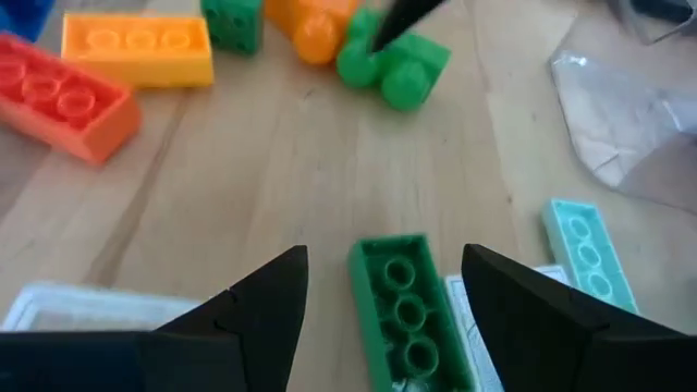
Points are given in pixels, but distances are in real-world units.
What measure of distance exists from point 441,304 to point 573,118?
207 mm

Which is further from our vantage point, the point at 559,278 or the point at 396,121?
the point at 396,121

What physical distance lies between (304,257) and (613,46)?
41.1 cm

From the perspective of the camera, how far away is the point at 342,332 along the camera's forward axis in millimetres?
146

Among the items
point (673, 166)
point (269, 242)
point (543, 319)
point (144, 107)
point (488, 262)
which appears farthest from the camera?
point (673, 166)

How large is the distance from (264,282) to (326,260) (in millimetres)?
85

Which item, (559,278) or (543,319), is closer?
(543,319)

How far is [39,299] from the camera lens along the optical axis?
0.361 ft

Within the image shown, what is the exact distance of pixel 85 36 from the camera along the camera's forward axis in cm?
16.5

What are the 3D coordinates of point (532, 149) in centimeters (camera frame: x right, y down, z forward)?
(12.2, -3.3, 23.6)

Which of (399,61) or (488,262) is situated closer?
(488,262)

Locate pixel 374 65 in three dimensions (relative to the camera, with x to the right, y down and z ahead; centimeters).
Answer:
(1.4, -7.9, 20.9)

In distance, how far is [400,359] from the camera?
4.99 inches

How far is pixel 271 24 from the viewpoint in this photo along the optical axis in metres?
0.237

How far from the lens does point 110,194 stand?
0.152 metres

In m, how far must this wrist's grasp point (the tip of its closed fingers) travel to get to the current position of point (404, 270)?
0.040

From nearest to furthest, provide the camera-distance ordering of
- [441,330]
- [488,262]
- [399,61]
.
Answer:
[488,262] < [441,330] < [399,61]

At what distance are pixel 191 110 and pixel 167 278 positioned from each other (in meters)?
0.091

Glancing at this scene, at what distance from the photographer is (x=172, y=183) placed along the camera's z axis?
0.162 metres

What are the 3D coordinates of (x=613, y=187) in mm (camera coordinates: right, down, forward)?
(177, -7, 235)

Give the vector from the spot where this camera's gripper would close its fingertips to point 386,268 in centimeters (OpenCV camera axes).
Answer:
(0.4, 1.0, 3.4)

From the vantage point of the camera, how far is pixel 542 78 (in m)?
0.285

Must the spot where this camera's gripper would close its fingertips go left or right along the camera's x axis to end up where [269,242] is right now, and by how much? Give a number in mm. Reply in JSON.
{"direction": "left", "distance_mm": 47}

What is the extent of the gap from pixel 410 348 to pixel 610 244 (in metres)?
0.135

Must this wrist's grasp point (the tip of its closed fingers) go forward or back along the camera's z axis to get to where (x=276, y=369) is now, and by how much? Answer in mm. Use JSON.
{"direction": "back", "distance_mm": 34}

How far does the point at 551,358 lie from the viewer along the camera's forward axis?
0.212 ft

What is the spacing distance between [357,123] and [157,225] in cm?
11.9
